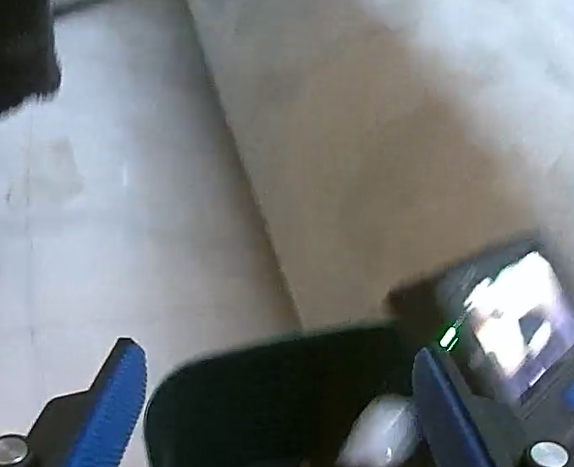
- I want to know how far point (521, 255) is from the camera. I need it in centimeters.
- about 20.6 centimeters
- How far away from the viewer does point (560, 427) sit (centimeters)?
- about 15.8 centimeters
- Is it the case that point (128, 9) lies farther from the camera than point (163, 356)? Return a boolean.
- true
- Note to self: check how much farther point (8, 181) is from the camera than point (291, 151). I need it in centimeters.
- about 13.1 centimeters
